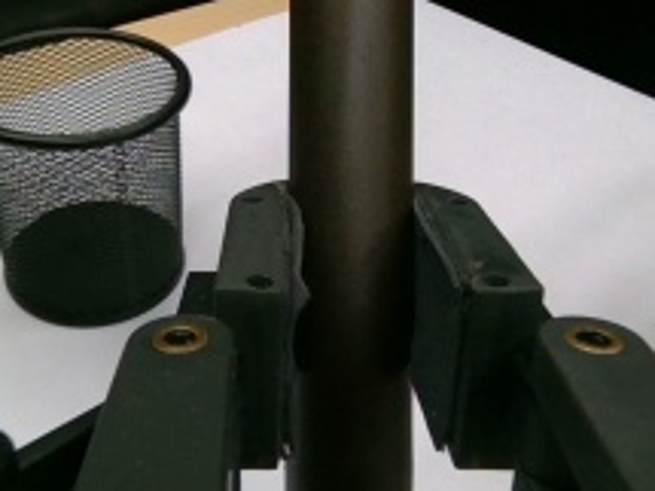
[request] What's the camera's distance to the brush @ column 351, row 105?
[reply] 8.4 centimetres.
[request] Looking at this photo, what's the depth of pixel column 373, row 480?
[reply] 8.5 centimetres.
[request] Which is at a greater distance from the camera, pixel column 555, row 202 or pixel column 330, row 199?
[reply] Pixel column 555, row 202.
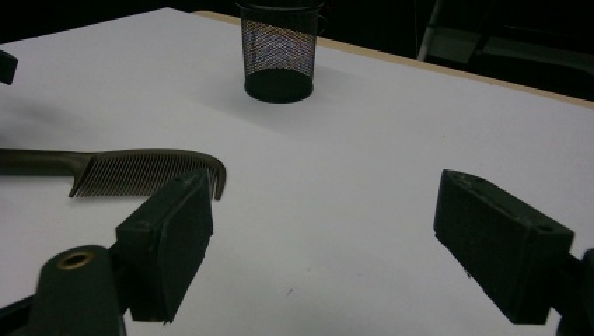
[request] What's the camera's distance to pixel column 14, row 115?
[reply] 29.8 centimetres.
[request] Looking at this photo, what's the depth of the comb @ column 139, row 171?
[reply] 23.7 centimetres.
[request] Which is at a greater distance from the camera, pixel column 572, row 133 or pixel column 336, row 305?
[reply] Pixel column 572, row 133.
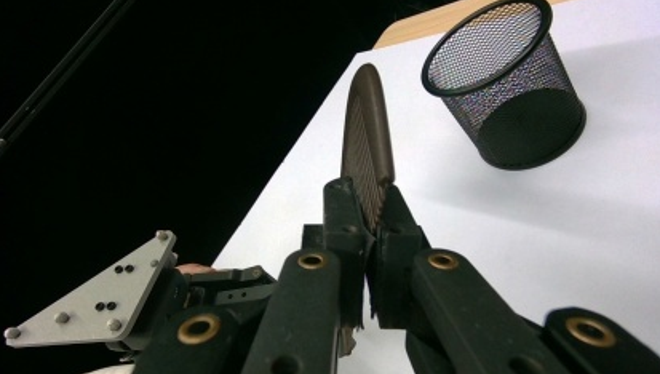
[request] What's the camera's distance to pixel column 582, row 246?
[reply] 22.0 centimetres.
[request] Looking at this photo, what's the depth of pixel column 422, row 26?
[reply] 56.0 centimetres.
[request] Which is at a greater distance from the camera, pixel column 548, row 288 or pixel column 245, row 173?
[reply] Pixel column 245, row 173.
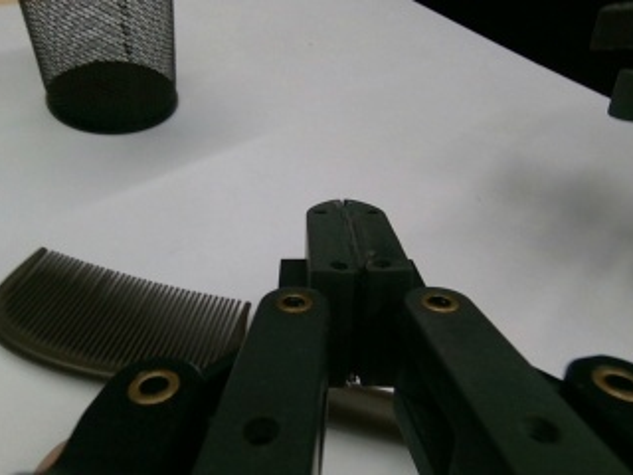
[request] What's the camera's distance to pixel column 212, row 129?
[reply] 29.0 centimetres.
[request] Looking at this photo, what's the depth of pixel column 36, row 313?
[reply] 17.8 centimetres.
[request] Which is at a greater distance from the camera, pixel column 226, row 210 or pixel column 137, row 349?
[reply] Pixel column 226, row 210.
